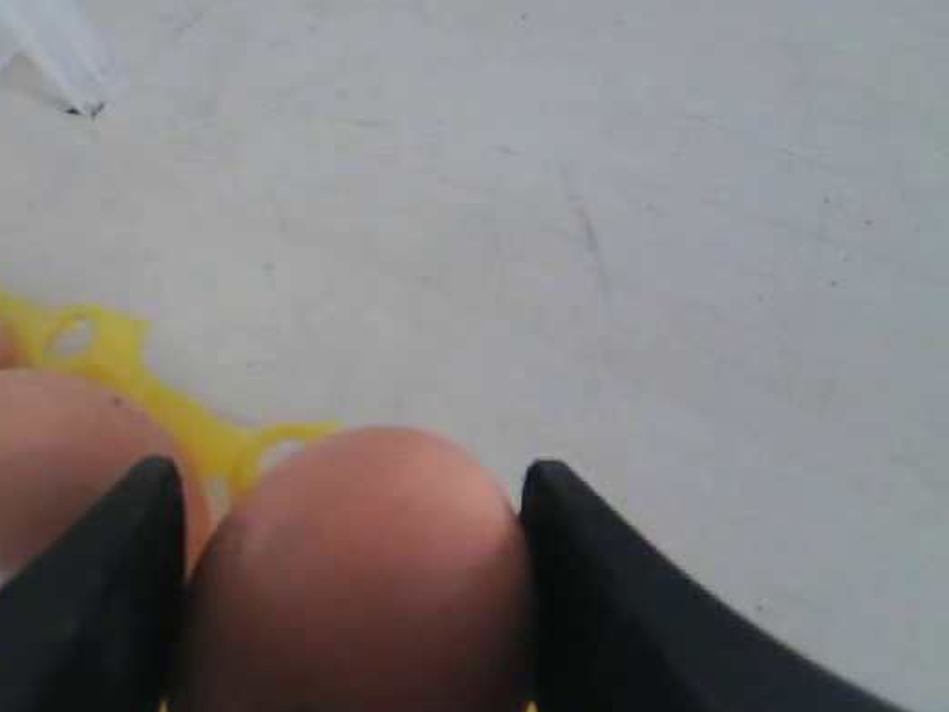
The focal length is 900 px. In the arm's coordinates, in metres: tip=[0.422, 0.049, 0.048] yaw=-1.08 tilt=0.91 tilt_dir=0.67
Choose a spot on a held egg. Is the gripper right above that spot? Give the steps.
Held egg: at (355, 595)
Where the gripper would land: (356, 523)
Gap right in the image ≈ 0.006 m
Gap up in the image ≈ -0.014 m
Image right, in the arm's axes = (cos(yaw), sin(yaw)) = (cos(-1.08), sin(-1.08)) = (0.471, -0.882)
Image up, in the arm's axes = (-sin(yaw), cos(yaw)) = (0.882, 0.471)
Move = gap right · image right + gap up · image up = 0.006 · (0.471, -0.882) + (-0.014) · (0.882, 0.471) = (-0.010, -0.012) m
Goal = tip + move = (0.422, 0.049) + (-0.010, -0.012) = (0.412, 0.037) m
Length of the move = √((-0.010)² + (-0.012)²) = 0.016 m
Lined up (within 0.02 m)? 0.016 < 0.02, so yes
